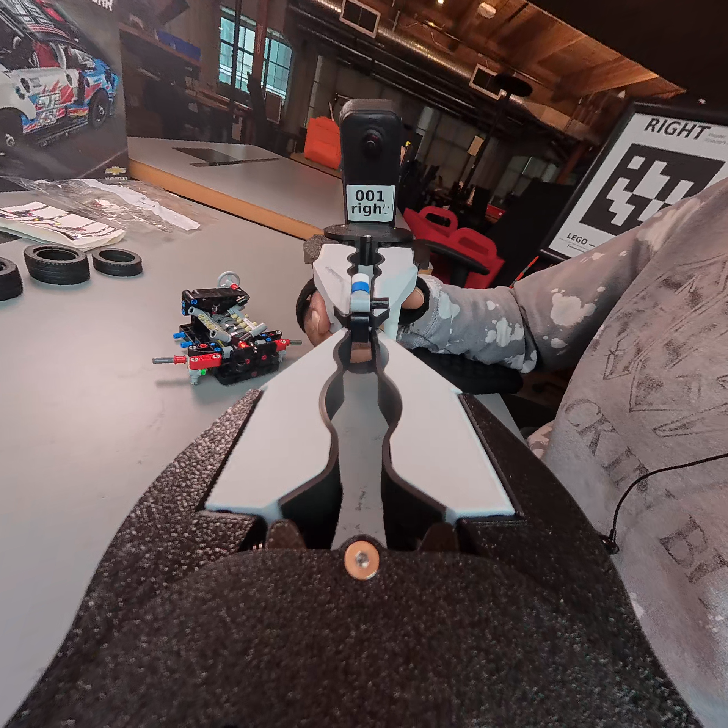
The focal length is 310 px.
Q1. How far into the scene is the grey table at pixel [79, 433], counting from the camera, in feet?
A1. approximately 0.6ft

Q2. Is it the half-built chassis at pixel [226, 334] or the small brick-piece sub-assembly at pixel [361, 303] that's closer to the camera?
A2. the small brick-piece sub-assembly

Q3. Distance of the point at [46, 47] relative to the point at [564, 39], in feet?
A3. approximately 20.6ft

Q4. Can you tell how far the point at [46, 47] is from the camera, in feet?
A4. approximately 1.2ft

